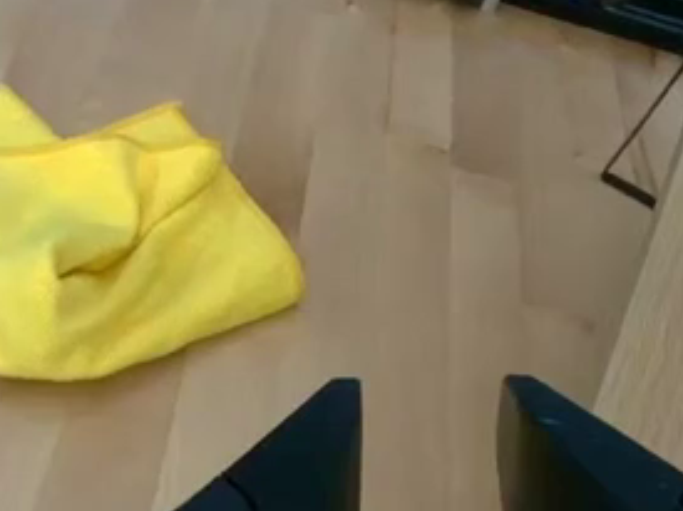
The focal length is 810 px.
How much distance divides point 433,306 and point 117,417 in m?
0.188

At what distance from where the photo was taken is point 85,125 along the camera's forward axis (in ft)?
1.577

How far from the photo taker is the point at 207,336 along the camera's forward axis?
411mm

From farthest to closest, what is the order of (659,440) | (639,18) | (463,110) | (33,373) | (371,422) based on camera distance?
(639,18) > (463,110) > (371,422) > (33,373) > (659,440)

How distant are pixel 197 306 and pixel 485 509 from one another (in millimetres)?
177

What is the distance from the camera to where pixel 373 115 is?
551 mm

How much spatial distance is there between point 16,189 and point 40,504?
0.526ft

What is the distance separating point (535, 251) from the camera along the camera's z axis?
51.5 cm

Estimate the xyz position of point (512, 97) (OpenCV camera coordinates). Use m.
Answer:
(0.128, -0.118, 0.602)

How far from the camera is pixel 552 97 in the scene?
2.016ft

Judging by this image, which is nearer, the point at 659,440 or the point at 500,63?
the point at 659,440

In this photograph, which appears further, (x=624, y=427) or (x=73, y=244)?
(x=73, y=244)

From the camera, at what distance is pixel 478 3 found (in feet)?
2.176

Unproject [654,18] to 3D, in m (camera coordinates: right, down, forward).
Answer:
(0.270, -0.205, 0.690)

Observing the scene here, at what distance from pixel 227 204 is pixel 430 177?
0.478 ft

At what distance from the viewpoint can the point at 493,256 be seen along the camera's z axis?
1.647ft

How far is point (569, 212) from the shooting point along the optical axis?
54.6 cm

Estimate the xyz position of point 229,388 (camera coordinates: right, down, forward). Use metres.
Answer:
(-0.056, 0.067, 0.404)

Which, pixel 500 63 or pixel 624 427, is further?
pixel 500 63

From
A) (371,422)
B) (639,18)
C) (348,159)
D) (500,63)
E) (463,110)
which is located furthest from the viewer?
(639,18)

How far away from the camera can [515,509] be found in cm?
9.5

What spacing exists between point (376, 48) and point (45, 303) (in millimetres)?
339

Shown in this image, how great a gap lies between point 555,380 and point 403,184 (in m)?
0.156
